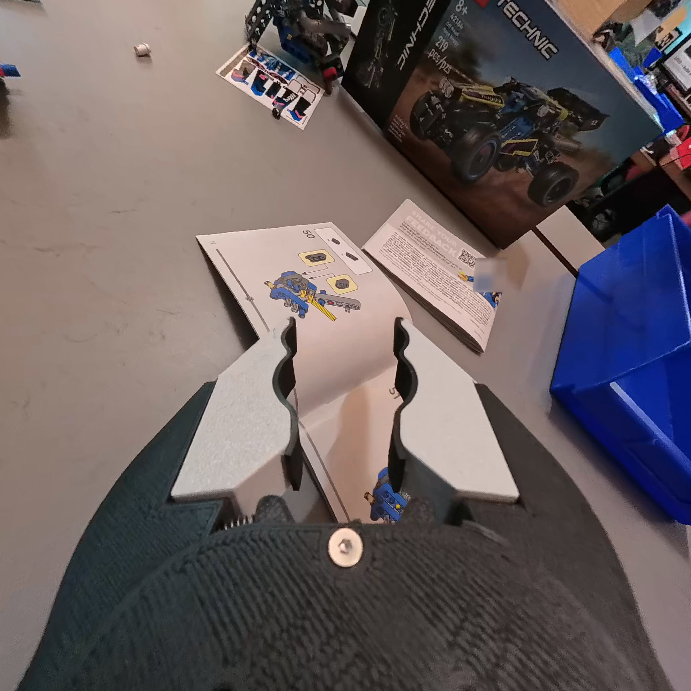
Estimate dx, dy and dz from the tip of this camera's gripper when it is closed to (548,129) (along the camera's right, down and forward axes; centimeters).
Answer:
(17.5, -17.2, 9.6)

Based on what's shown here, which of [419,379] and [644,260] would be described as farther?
[644,260]

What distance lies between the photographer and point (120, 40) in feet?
0.69

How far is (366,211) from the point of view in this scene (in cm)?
25.9

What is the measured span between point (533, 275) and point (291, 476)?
38.5cm

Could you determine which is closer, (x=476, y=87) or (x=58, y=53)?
(x=58, y=53)

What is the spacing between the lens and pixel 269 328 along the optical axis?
0.501 ft

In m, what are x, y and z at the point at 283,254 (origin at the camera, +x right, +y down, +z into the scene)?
(-0.041, -0.060, 0.190)

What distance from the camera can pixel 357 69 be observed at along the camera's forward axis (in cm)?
29.7

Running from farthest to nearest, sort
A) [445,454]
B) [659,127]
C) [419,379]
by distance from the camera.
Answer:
[659,127] > [419,379] > [445,454]

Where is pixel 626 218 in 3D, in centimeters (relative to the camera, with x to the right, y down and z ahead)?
(141.4, -63.8, 145.9)

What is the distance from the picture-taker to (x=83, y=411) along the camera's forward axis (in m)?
0.12

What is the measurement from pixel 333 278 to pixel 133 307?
11.1cm

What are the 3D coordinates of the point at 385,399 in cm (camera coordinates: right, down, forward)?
(2.6, 3.5, 18.9)

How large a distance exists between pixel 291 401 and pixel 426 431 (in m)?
0.09

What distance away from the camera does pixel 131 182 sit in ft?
0.57

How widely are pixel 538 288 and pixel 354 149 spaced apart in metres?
0.26

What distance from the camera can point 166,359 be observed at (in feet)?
0.48

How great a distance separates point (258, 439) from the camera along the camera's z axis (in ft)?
0.24

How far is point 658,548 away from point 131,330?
44.1 cm

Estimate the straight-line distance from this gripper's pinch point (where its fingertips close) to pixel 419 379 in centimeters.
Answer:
6.9

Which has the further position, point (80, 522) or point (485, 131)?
point (485, 131)

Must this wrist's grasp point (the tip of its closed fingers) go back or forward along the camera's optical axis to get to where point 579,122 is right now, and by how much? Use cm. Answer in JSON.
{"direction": "forward", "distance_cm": 8.5}

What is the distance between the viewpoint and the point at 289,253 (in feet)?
0.63

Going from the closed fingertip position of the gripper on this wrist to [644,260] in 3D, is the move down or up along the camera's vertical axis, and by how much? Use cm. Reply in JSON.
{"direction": "up", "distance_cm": 7.4}

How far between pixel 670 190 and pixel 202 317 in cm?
187.3

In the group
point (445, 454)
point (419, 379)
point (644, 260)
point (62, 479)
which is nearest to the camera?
point (445, 454)
